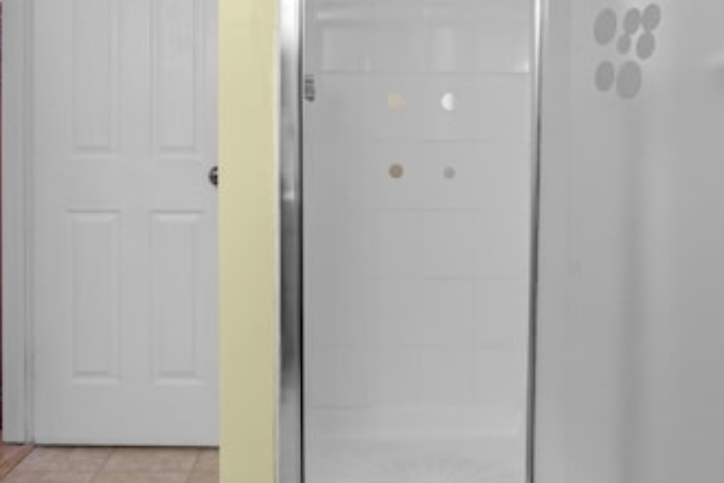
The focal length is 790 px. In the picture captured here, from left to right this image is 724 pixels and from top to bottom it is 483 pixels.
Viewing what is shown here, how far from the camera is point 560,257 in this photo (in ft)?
6.09

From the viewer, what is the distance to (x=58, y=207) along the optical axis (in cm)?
270

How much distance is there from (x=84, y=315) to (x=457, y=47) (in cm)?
165

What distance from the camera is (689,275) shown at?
1.38 metres

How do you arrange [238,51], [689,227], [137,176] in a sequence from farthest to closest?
1. [137,176]
2. [238,51]
3. [689,227]

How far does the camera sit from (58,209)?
270 centimetres

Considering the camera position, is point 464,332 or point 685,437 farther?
point 464,332

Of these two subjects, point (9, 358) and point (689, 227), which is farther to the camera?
point (9, 358)

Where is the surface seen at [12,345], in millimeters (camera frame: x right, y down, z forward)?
(-1221, 360, 2732)

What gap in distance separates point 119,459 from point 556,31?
1.93 meters

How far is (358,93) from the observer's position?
2902 millimetres

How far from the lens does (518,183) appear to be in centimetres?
300

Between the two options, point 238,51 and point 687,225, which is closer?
point 687,225

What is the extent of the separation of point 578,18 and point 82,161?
1.74 m

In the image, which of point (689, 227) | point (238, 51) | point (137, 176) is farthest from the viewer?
point (137, 176)

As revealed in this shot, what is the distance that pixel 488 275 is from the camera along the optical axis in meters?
3.01

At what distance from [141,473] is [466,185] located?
59.2 inches

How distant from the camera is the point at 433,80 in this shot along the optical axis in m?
2.91

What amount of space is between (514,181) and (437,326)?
2.01 feet

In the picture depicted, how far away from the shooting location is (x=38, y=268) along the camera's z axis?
2.72 metres

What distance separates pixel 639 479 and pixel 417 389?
4.84ft

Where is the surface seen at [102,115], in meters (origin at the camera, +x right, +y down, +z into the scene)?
(-0.91, -0.44, 2.68)

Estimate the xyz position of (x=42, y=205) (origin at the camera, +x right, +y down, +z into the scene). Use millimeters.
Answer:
(-1114, -127, 2699)
